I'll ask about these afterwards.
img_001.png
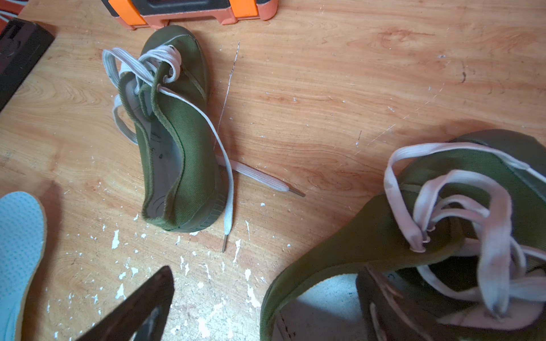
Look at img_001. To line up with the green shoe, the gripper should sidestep left.
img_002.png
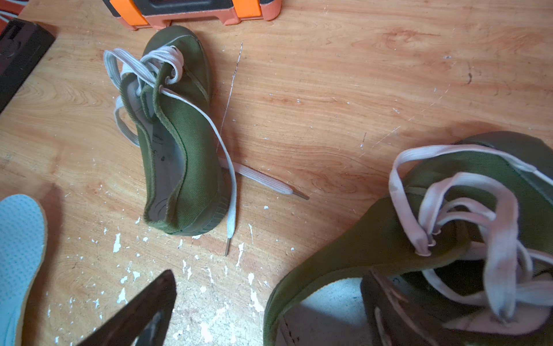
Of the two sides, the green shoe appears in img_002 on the left.
